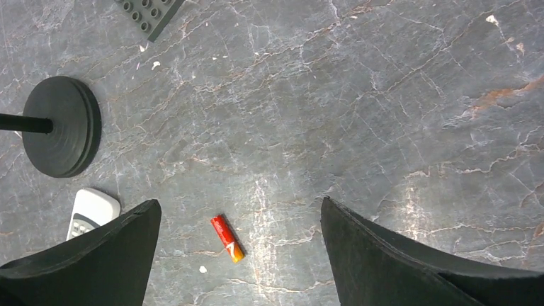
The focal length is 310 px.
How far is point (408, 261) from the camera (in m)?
0.07
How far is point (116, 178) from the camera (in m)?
0.32
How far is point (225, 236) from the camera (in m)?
0.27
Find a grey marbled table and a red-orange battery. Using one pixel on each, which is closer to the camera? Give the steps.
Grey marbled table: at (367, 107), depth: about 22.6 cm
Red-orange battery: at (227, 238), depth: about 26.5 cm
Depths: 22.6 < 26.5
Closer to the camera: grey marbled table
